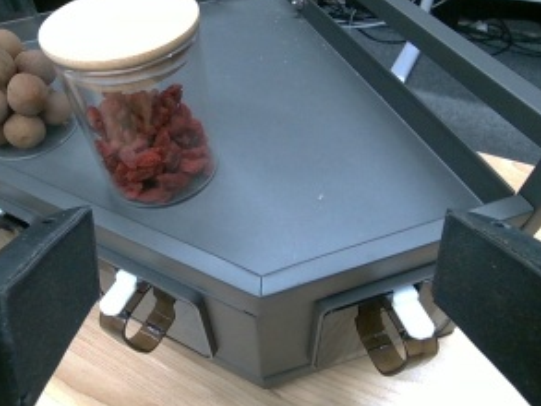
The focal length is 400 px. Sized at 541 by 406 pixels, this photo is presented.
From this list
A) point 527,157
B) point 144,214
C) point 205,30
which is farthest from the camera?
point 527,157

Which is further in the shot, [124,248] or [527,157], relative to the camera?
[527,157]

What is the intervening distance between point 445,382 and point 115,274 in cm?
21.9

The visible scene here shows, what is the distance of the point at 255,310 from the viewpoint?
16.6 centimetres

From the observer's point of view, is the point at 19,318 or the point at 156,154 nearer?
the point at 19,318

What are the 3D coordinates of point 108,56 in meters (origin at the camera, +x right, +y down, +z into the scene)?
(-0.060, -0.054, 0.142)

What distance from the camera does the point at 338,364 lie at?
266 millimetres

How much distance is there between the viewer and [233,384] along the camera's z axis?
26.6 cm

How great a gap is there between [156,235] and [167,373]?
143 mm

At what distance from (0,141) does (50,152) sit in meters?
0.029

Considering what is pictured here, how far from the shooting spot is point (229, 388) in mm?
265

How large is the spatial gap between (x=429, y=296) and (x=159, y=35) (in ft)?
0.557

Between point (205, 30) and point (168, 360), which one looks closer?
point (168, 360)

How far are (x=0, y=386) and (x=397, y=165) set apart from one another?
207mm

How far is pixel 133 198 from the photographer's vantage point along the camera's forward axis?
0.661 feet

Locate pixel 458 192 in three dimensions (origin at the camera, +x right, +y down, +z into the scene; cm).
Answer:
(9.5, -0.5, 21.4)

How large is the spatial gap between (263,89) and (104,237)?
0.487ft

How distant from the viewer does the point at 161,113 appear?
167mm

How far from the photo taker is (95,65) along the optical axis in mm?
141

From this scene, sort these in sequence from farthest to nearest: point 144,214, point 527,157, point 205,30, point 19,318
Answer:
point 527,157
point 205,30
point 144,214
point 19,318

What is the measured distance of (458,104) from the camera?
1488 millimetres

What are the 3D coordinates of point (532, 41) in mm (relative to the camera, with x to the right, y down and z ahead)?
(1062, -660, 1732)

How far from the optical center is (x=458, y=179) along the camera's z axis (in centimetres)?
21.9
